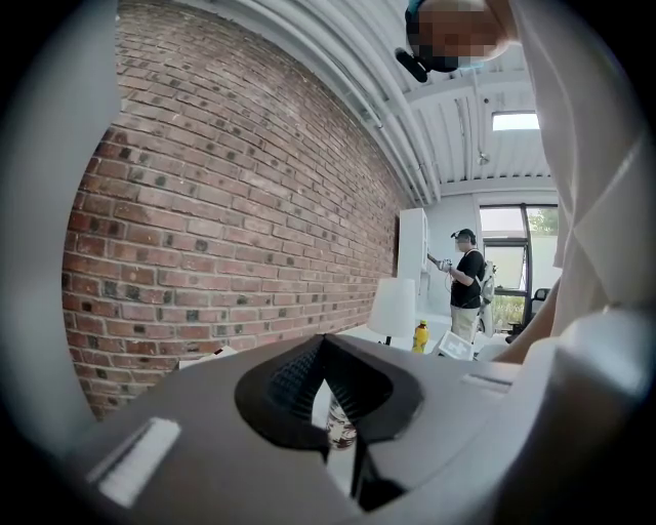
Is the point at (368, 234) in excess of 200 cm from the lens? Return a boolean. false
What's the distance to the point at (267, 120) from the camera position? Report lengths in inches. ~21.9 in
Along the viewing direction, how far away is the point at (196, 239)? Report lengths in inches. ~16.5 in
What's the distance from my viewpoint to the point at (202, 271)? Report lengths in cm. ~43.5 cm
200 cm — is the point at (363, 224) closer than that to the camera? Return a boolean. true
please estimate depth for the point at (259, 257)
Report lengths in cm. ~59.0 cm
